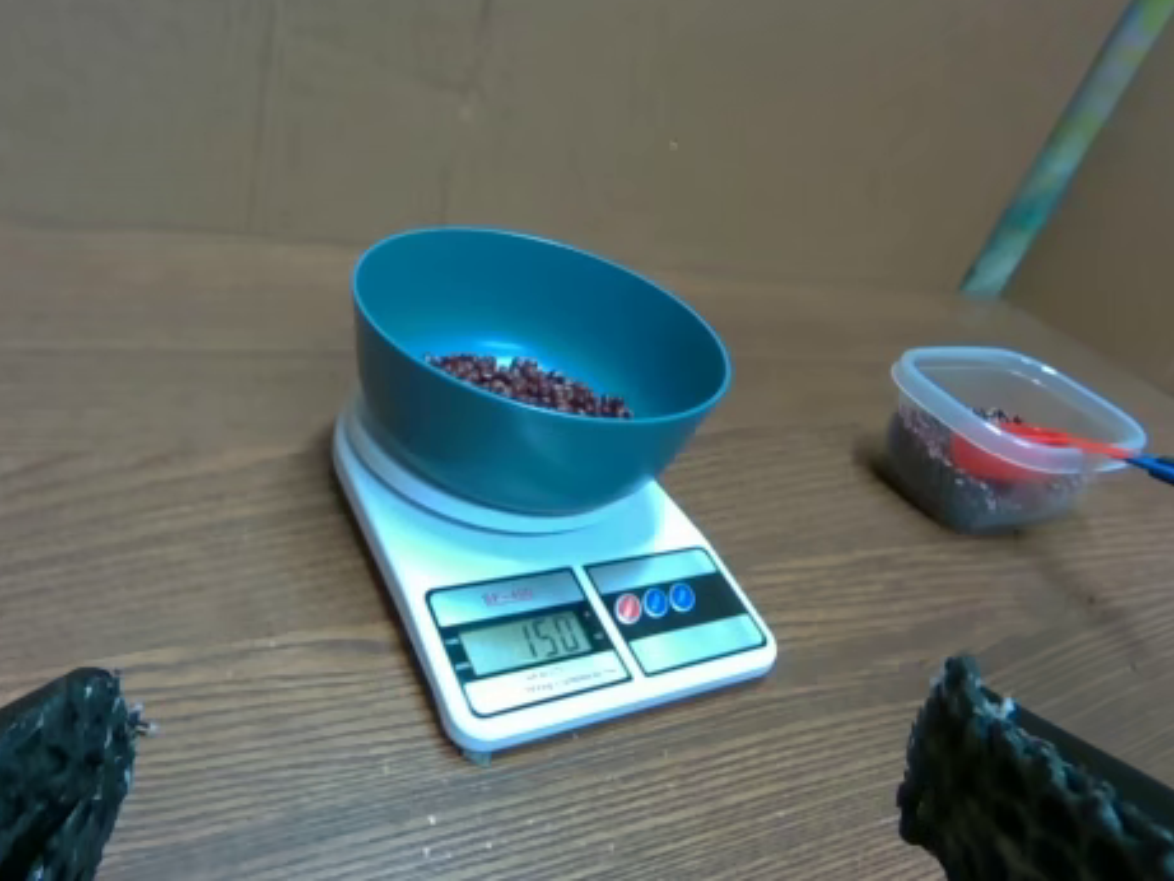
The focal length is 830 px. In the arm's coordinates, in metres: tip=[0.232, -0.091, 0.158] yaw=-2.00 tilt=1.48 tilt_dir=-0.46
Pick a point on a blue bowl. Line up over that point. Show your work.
Blue bowl: pixel (462, 291)
Spot straight below the gripper: below the picture
Gap right in the picture ≈ -0.012 m
Gap up in the picture ≈ 0.334 m
Picture right, in the arm's axes = (cos(yaw), sin(yaw)) = (cos(-2.00), sin(-2.00)) = (-0.416, -0.909)
Picture up, in the arm's axes = (-sin(yaw), cos(yaw)) = (0.909, -0.416)
Move = gap right × picture right + gap up × picture up = -0.012 × (-0.416, -0.909) + 0.334 × (0.909, -0.416) = (0.309, -0.128) m
Goal = tip + move = (0.232, -0.091) + (0.309, -0.128) = (0.541, -0.219) m
Length of the move = √(0.309² + (-0.128)²) = 0.334 m
Already lined up (within 0.02 m)? 0.334 ≥ 0.02, so no
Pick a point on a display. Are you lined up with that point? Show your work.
Display: pixel (518, 642)
Spot straight below the gripper: below the picture
Gap right in the picture ≈ 0.037 m
Gap up in the picture ≈ 0.162 m
Picture right, in the arm's axes = (cos(yaw), sin(yaw)) = (cos(-2.00), sin(-2.00)) = (-0.416, -0.909)
Picture up, in the arm's axes = (-sin(yaw), cos(yaw)) = (0.909, -0.416)
Move = gap right × picture right + gap up × picture up = 0.037 × (-0.416, -0.909) + 0.162 × (0.909, -0.416) = (0.132, -0.101) m
Goal = tip + move = (0.232, -0.091) + (0.132, -0.101) = (0.364, -0.192) m
Length of the move = √(0.132² + (-0.101)²) = 0.166 m
Lined up (within 0.02 m)? 0.166 ≥ 0.02, so no
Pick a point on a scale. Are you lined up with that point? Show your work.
Scale: pixel (579, 617)
Spot straight below the gripper: below the picture
Gap right in the picture ≈ 0.061 m
Gap up in the picture ≈ 0.181 m
Picture right, in the arm's axes = (cos(yaw), sin(yaw)) = (cos(-2.00), sin(-2.00)) = (-0.416, -0.909)
Picture up, in the arm's axes = (-sin(yaw), cos(yaw)) = (0.909, -0.416)
Move = gap right × picture right + gap up × picture up = 0.061 × (-0.416, -0.909) + 0.181 × (0.909, -0.416) = (0.139, -0.131) m
Goal = tip + move = (0.232, -0.091) + (0.139, -0.131) = (0.371, -0.222) m
Length of the move = √(0.139² + (-0.131)²) = 0.191 m
Lined up (within 0.02 m)? 0.191 ≥ 0.02, so no
